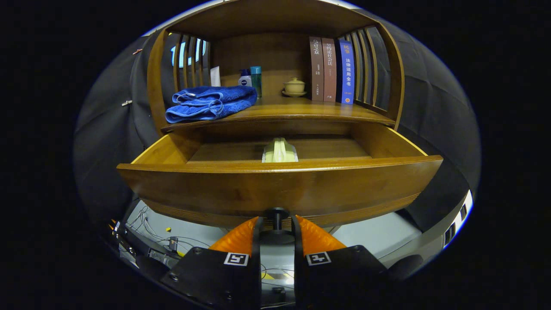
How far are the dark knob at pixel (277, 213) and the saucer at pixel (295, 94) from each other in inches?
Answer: The saucer at pixel (295, 94) lies at a distance from the dark knob at pixel (277, 213) of about 16.9 in.
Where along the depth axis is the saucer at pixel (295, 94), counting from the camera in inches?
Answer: The saucer at pixel (295, 94) appears at a camera distance of 16.5 in.
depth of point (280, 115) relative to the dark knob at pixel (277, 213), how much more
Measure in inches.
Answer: Point (280, 115) is more remote from the camera than the dark knob at pixel (277, 213) by 3.9 in.
